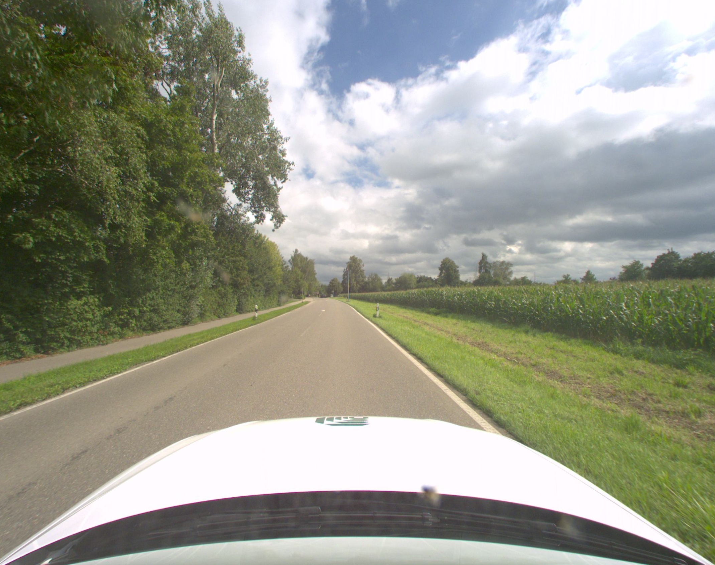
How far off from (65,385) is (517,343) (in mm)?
11692

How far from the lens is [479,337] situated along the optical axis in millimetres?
12233

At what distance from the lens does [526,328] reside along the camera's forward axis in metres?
13.8

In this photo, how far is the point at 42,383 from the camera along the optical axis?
5710 mm

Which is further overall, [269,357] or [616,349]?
[616,349]

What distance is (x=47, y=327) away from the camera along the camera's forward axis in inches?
389

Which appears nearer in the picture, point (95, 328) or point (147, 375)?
point (147, 375)

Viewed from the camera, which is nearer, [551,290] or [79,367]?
[79,367]

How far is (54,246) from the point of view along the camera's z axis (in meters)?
8.91

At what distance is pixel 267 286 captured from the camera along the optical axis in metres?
41.4

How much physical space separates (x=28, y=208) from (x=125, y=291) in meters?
4.85

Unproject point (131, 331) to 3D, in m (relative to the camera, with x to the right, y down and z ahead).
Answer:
(-11.35, 2.41, 15.47)

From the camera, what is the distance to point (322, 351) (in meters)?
8.48

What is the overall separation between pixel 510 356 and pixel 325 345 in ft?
16.9

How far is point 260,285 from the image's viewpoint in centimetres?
3776

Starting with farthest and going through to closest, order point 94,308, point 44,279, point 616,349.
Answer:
point 94,308 → point 44,279 → point 616,349

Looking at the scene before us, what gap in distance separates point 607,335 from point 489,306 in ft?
23.3

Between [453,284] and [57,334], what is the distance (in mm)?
27481

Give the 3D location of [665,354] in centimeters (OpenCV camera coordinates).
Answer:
(721, 168, 810)

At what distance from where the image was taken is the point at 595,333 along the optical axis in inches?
460

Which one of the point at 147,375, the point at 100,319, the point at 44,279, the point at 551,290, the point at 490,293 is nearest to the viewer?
the point at 147,375

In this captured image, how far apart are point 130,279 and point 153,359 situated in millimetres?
8077

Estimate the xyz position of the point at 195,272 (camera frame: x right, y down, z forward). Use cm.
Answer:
(-1047, -61, 2026)
